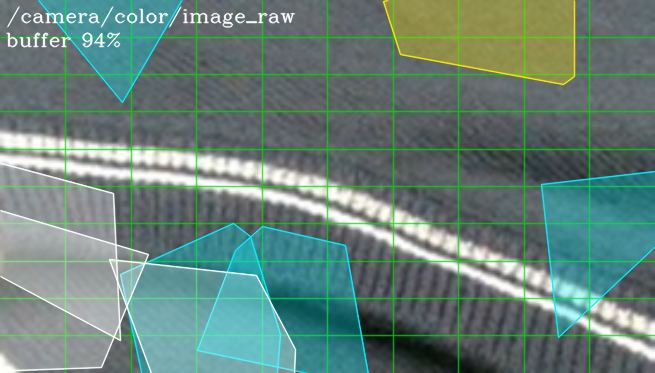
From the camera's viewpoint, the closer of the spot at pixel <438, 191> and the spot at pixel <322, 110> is the spot at pixel <438, 191>.
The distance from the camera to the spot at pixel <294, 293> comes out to 13 centimetres.
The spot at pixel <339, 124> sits 16 centimetres from the camera.
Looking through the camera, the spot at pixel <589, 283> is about 12 centimetres away.
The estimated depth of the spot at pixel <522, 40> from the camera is 19 centimetres.
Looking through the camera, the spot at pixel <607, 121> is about 17 centimetres away.
